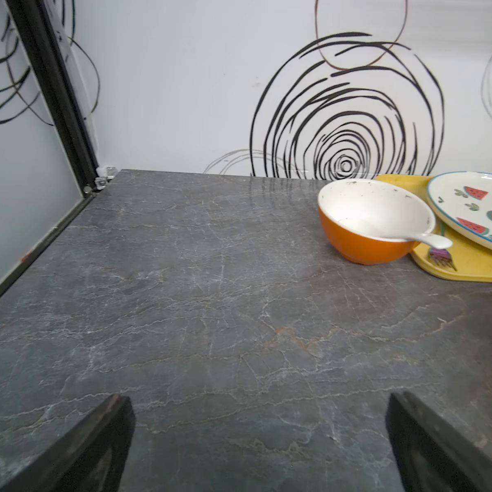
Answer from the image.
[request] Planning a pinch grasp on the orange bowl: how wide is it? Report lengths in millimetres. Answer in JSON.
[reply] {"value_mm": 116}
